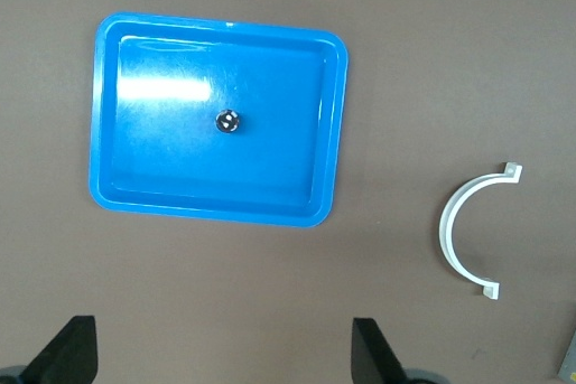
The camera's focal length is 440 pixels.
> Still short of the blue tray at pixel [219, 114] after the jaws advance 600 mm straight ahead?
No.
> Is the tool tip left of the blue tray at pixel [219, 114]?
No.
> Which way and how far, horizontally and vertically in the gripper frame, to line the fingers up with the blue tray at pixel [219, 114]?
Left by 32 mm; up by 109 mm.
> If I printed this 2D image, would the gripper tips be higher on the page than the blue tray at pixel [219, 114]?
No.
